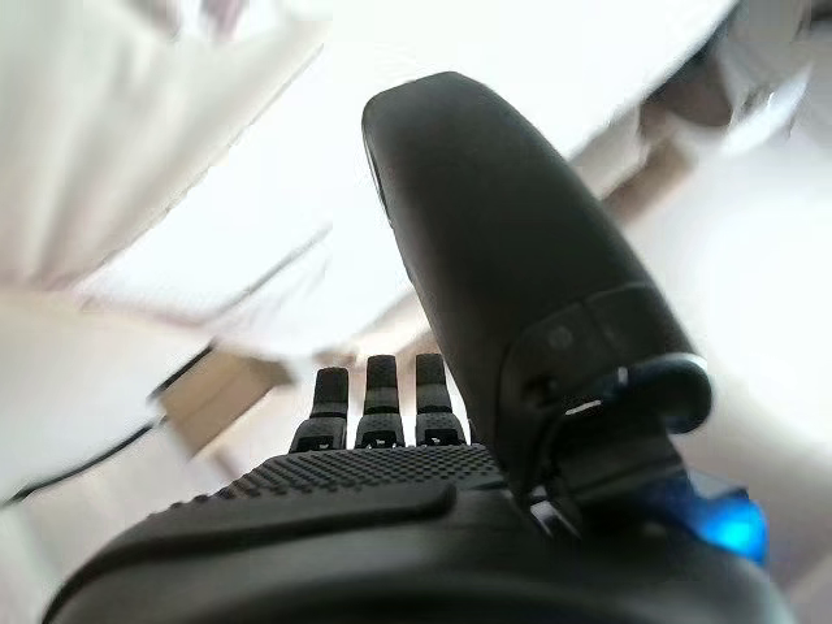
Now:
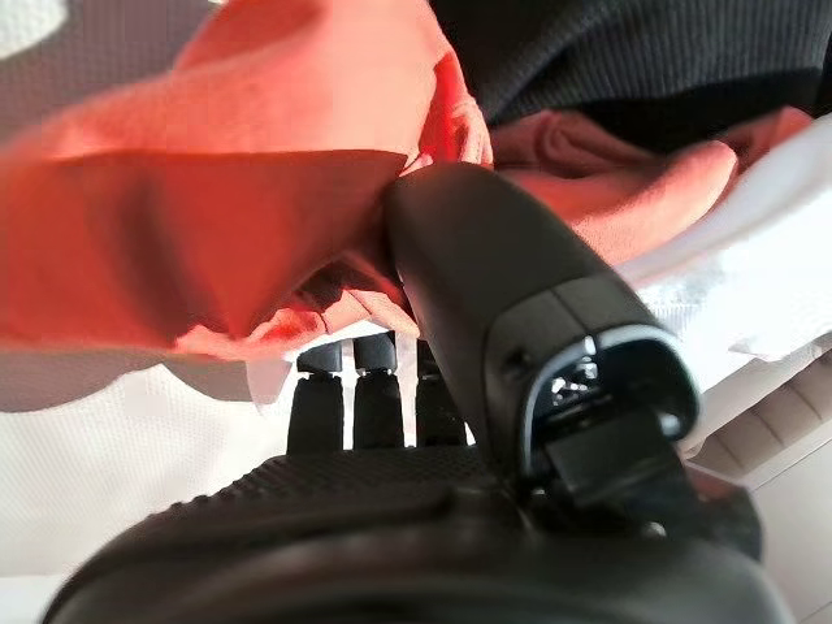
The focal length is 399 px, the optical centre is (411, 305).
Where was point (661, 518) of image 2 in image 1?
on the gripper
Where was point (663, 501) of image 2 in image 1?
on the gripper
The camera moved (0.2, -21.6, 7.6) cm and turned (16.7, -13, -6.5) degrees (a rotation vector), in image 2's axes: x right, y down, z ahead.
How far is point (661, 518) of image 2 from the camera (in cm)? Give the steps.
Match in image 1: it moves with the camera, so can't triangulate
Depth by eye: about 4.6 cm
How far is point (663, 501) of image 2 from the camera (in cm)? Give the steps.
Match in image 1: it moves with the camera, so can't triangulate
Depth by eye: about 4.6 cm
